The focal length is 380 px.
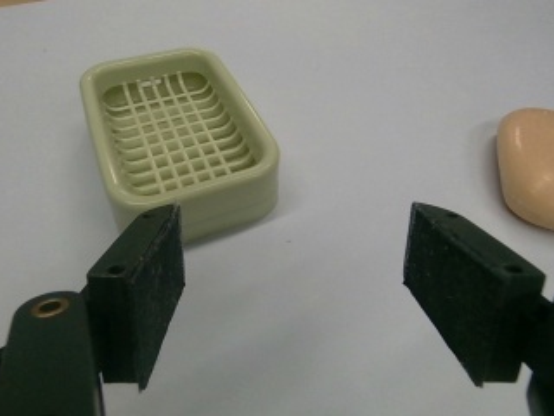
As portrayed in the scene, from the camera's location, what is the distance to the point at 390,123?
0.845 ft

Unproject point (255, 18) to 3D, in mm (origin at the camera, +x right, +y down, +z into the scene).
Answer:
(-20, -171, 337)

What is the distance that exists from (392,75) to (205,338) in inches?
9.49

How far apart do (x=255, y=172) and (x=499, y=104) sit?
0.21 metres

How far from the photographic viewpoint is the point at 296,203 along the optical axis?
0.679 ft

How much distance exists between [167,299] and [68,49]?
0.923 feet

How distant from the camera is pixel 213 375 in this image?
0.15 metres

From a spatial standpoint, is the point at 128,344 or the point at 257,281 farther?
the point at 257,281

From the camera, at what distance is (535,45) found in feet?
1.12

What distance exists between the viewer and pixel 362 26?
0.34 m

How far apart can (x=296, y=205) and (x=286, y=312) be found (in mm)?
62

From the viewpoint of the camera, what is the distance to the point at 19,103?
0.24 meters

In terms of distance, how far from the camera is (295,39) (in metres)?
0.32

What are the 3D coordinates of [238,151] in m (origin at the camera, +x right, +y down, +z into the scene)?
(-0.021, -0.031, 0.203)

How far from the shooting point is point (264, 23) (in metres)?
0.33

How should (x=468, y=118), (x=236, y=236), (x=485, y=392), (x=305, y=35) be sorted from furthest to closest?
(x=305, y=35) → (x=468, y=118) → (x=236, y=236) → (x=485, y=392)

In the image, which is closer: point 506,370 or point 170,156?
point 506,370

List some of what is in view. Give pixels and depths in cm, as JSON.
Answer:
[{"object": "soap dish", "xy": [179, 144], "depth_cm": 20.4}]
